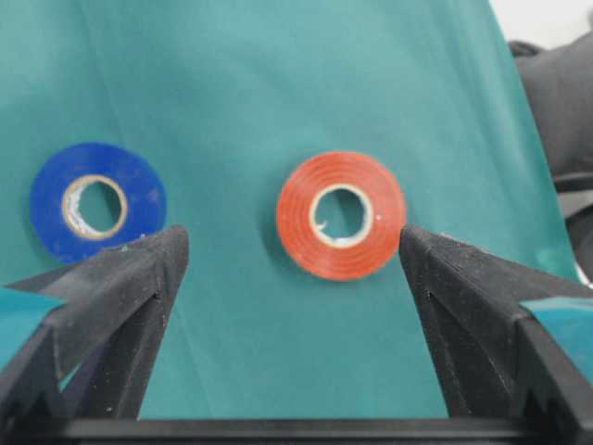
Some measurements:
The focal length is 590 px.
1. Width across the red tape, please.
Approx. 7.5 cm
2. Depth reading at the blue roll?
Approx. 34.9 cm
